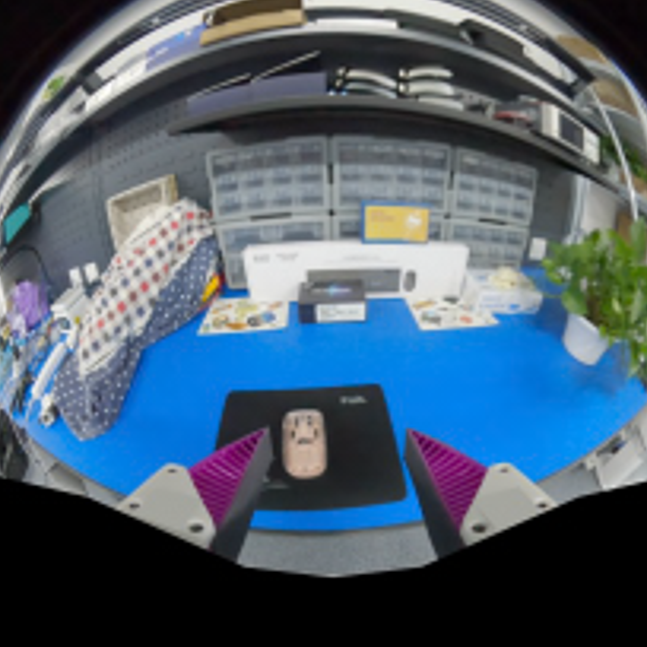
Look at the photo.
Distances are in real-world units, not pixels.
What is the Euclidean distance between the point at <328, 207> and the point at <195, 198>?
=> 44.6 cm
Identify whichever of the point at <195, 198> and the point at <328, 207> lies farther from the camera.
=> the point at <195, 198>
Measure how far the point at <420, 312> and the point at <334, 372> are from each other.
=> 27.1 cm
Identify whichever of the point at <420, 312> and the point at <334, 372> lies farther from the camera.
=> the point at <420, 312>
How far is the point at <496, 122> from where the picture was taken?
=> 34.1 cm
What's the depth of the point at <318, 547> in this frame?
=> 82.8 cm
